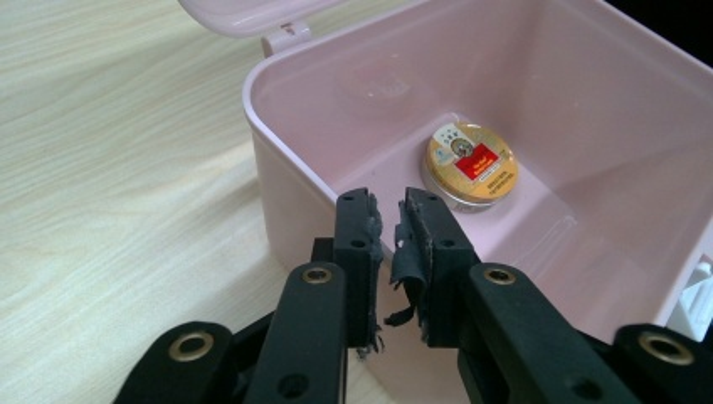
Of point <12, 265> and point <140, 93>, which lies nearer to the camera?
point <12, 265>

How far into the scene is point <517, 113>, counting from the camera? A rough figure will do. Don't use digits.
eleven inches

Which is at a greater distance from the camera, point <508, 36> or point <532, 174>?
point <532, 174>

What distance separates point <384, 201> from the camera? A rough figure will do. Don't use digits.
ten inches

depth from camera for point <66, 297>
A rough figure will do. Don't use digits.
eight inches

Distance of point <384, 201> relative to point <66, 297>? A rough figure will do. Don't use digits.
eight inches

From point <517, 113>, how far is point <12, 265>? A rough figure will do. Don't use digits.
fourteen inches

